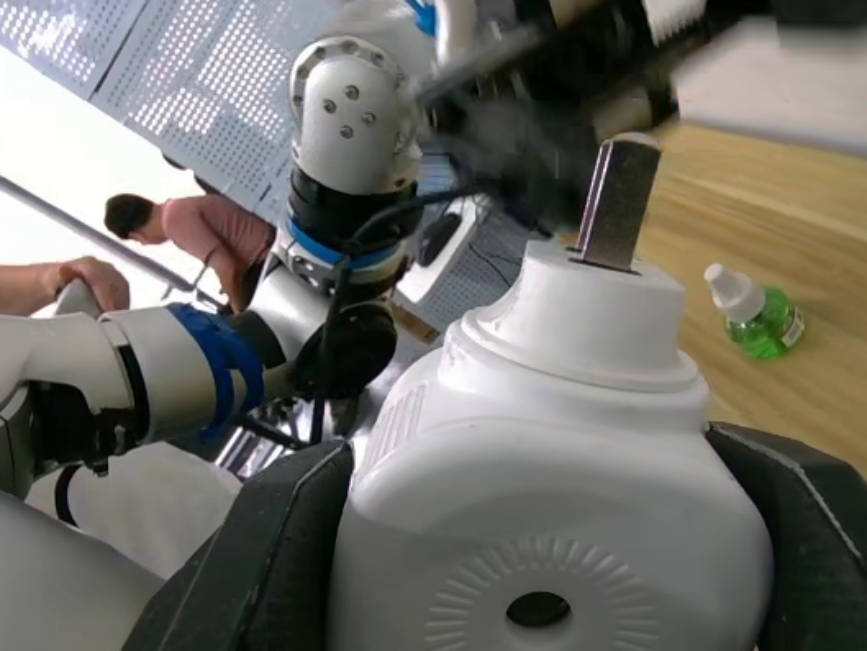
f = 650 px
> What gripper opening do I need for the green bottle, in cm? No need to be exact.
approx. 4 cm
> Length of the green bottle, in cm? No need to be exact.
approx. 8 cm
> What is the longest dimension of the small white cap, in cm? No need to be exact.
approx. 4 cm
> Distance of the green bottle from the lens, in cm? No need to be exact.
approx. 41 cm
